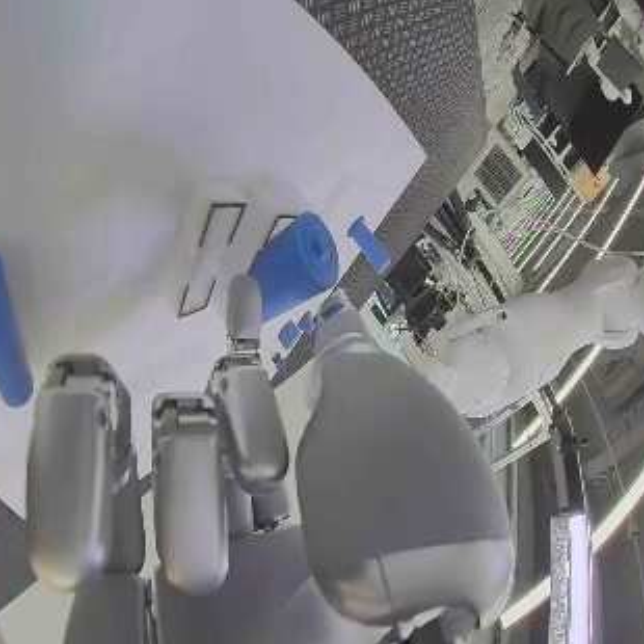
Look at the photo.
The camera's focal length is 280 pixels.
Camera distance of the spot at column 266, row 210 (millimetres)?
123

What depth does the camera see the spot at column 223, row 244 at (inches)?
4.6

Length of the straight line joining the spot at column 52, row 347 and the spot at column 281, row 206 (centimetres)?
11.4

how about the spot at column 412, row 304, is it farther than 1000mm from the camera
Yes

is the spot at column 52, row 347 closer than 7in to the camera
Yes

